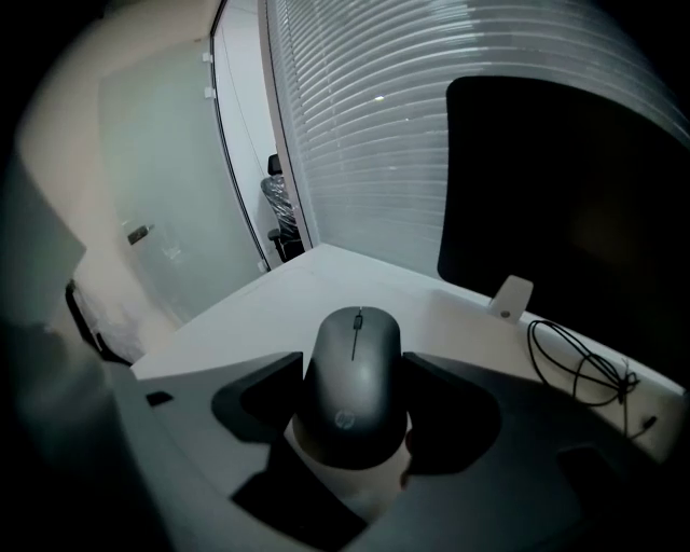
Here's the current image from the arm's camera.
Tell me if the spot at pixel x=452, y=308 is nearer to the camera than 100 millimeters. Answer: no
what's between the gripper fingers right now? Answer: a dark HP computer mouse
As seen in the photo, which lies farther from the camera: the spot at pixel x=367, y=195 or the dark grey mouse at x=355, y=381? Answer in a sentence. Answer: Comparing the dark grey mouse at x=355, y=381 and the spot at pixel x=367, y=195, the more distant object is the spot at pixel x=367, y=195.
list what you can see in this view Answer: A computer mouse, a monitor, a coiled black cable, window blinds, a glass door and an office chair.
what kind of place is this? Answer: It looks like an office, with a white desk next to a glass partition with blinds.
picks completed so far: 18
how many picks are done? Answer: 18 picks
